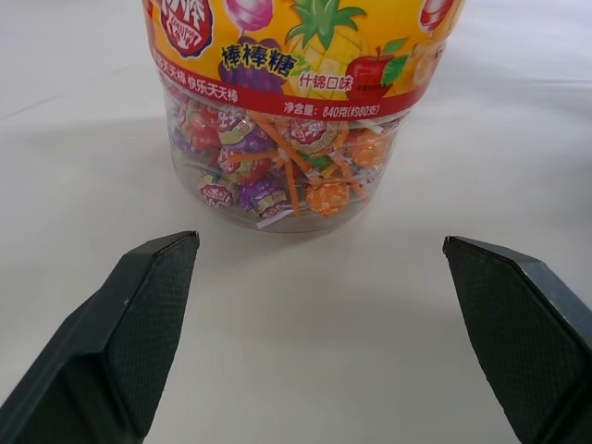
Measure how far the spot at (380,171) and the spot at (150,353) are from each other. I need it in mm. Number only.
162
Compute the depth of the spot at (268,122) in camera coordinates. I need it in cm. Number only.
14.3
